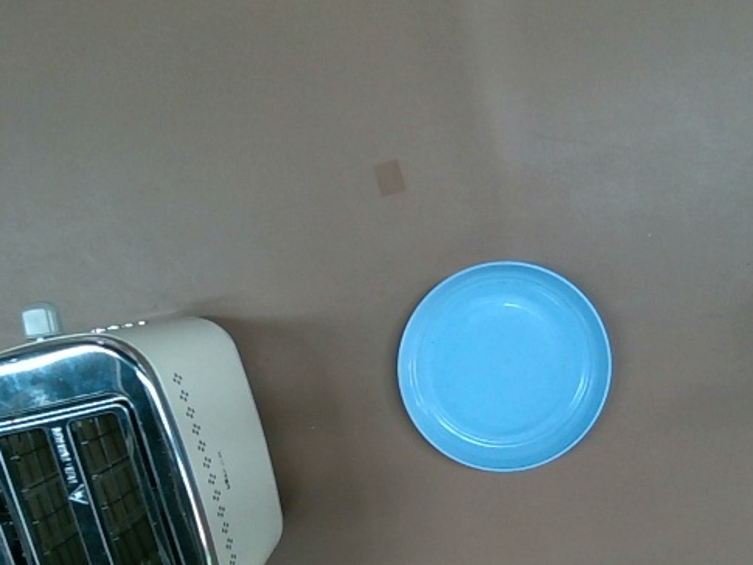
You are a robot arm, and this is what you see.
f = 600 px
Prompt: Once the photo is flipped left to right, which side of the frame holds the toaster, right or left?
Response: right

Prompt: To drop the toaster out of the shot soonest, which way should the camera pan, right or left?
Response: right

